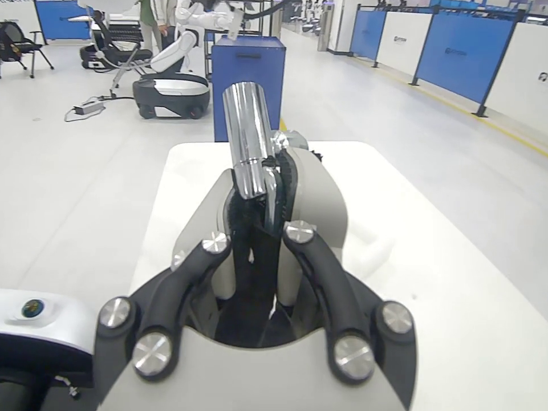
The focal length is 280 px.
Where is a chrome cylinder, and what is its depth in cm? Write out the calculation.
Position in the image: (244, 104)
Edge pixels: (229, 143), (271, 136)
Size in the image = sqrt((271 - 229)^2 + (143 - 136)^2) = 43 px
True size ≈ 1.8 cm
Distance from the camera = focal length * true size / size in the image = 280 * 1.8 / 43 = 11.7 cm
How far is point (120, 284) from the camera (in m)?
1.189
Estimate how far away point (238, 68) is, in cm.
156.4
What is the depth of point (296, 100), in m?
3.428
